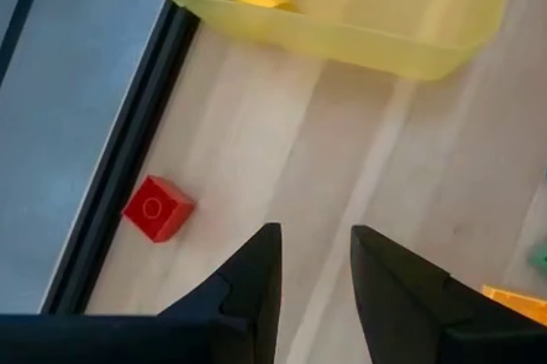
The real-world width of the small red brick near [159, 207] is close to 0.036m.
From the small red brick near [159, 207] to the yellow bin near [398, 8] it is 0.200m.
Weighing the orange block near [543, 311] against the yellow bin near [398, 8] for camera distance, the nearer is the orange block.
